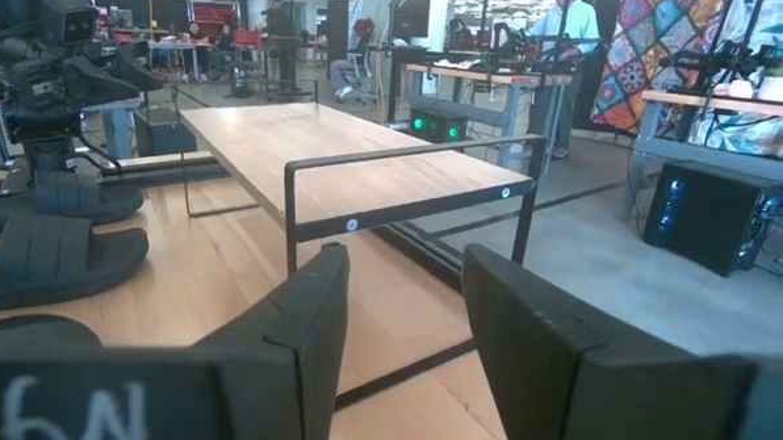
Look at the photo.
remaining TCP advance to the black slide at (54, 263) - 253 mm
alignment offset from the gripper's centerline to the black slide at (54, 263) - Left 303 mm, down 136 mm
